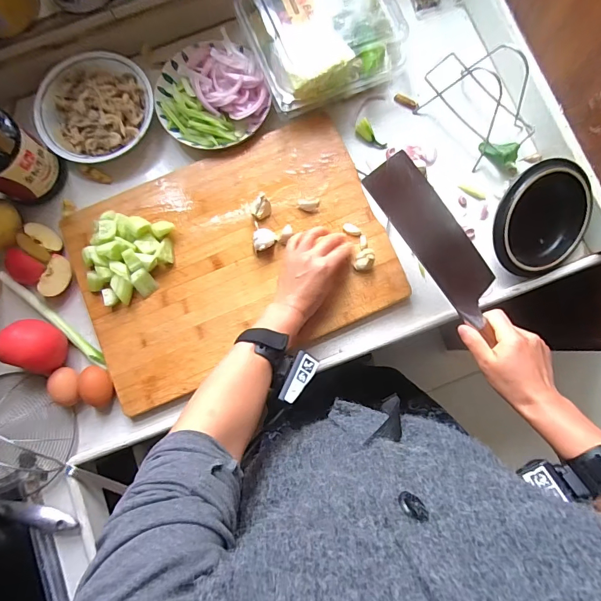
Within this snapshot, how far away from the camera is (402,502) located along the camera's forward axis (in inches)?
8.87

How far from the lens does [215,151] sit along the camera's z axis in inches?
22.34

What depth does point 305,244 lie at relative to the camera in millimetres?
508

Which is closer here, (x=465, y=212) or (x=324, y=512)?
(x=324, y=512)

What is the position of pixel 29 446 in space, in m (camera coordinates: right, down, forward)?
(-0.365, 0.197, 0.507)

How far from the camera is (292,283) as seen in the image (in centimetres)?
48.6

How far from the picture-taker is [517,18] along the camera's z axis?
0.538 metres

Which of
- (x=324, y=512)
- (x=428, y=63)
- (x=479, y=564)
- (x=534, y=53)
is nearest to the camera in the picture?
(x=479, y=564)

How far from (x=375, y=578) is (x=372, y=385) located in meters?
0.743

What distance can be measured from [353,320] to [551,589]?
1.234 ft

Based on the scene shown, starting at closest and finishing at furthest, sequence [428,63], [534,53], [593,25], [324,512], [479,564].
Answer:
[479,564], [324,512], [593,25], [534,53], [428,63]

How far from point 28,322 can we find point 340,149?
19.64 inches

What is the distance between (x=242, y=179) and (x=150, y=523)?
453mm

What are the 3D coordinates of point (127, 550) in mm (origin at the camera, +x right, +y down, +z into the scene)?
(-107, 154, 232)

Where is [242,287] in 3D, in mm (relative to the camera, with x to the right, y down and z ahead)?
(-84, -18, 540)

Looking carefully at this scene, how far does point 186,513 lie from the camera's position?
0.250 metres

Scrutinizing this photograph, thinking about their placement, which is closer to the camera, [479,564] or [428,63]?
[479,564]

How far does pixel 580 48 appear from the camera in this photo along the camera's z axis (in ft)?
1.535

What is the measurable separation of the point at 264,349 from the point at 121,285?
240mm

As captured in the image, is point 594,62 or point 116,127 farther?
point 116,127

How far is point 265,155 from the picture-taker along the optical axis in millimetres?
563

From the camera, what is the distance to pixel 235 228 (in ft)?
1.831

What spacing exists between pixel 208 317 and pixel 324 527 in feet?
1.242
